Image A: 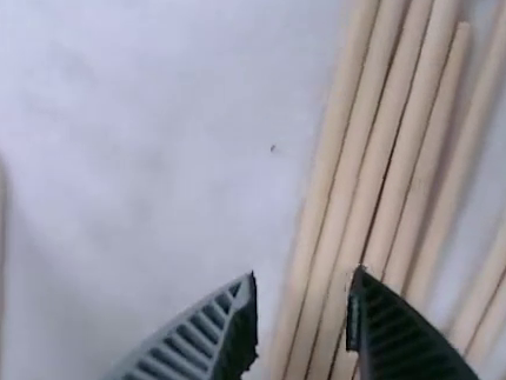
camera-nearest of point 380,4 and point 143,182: point 380,4
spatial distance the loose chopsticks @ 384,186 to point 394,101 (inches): 0.9
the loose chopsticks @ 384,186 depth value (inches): 5.3
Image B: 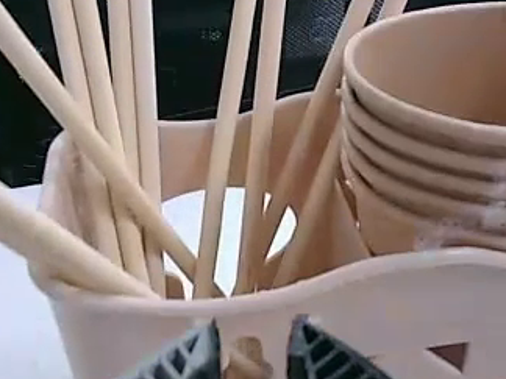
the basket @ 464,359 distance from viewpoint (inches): 6.5
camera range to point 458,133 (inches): 5.4
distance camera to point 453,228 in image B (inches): 6.0
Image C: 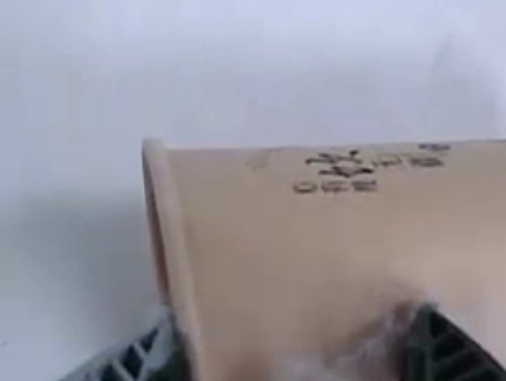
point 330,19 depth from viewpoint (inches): 6.8
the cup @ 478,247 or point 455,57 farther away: point 455,57
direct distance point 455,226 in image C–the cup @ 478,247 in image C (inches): 0.2
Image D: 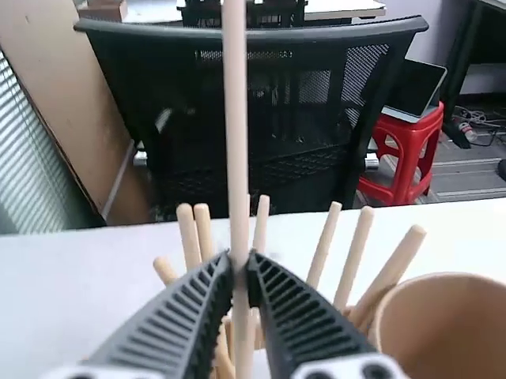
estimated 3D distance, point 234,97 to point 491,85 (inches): 108.1
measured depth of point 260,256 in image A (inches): 5.7
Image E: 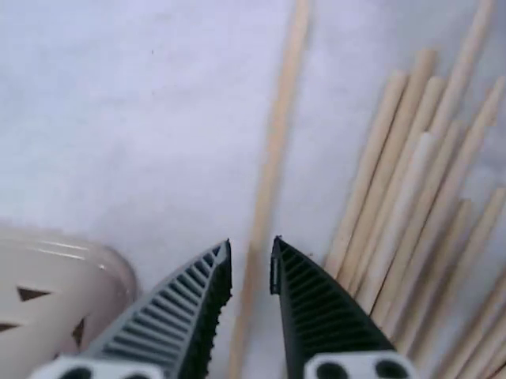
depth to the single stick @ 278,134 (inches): 4.9
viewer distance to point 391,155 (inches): 4.9
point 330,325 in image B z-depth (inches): 6.0
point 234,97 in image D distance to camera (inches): 4.5
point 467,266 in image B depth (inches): 5.8
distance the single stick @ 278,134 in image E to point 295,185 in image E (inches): 0.8
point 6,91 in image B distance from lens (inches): 28.5
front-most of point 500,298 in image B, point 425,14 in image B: point 500,298 in image B
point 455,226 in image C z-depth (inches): 5.3
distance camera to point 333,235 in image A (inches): 5.5
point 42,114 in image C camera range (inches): 6.7
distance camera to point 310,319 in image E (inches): 3.7
